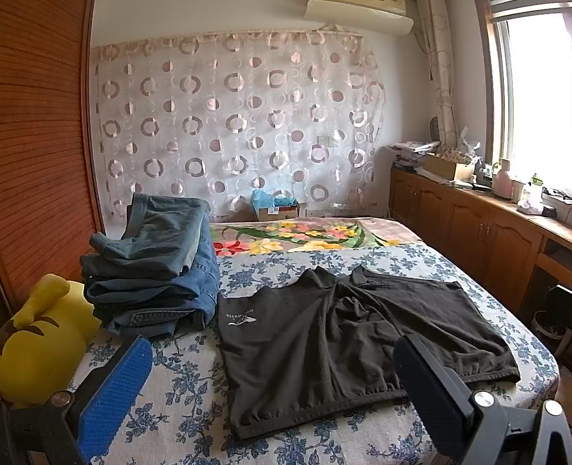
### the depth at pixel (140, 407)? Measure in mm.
Its depth is about 240 millimetres.

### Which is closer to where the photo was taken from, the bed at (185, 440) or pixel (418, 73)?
The bed at (185, 440) is closer.

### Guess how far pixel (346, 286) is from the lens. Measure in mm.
Close to 448 millimetres.

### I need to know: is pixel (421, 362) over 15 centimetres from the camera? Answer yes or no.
No.

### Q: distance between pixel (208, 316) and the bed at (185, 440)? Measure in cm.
Roughly 17.4 centimetres in a straight line.

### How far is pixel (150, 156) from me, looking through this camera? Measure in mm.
Maybe 1966 millimetres.

